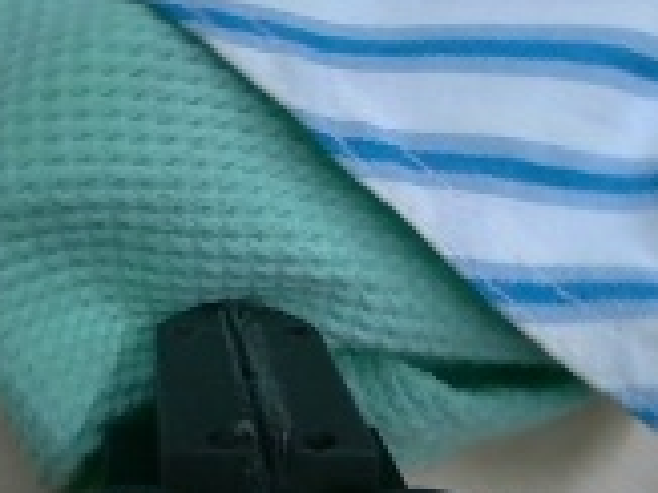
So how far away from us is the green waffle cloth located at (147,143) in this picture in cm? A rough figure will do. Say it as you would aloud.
nine centimetres
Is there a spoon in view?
No, there is no spoon in view.
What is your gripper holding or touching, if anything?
Apparently the green waffle-textured cloth.
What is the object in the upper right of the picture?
It is a white cloth with blue stripes.
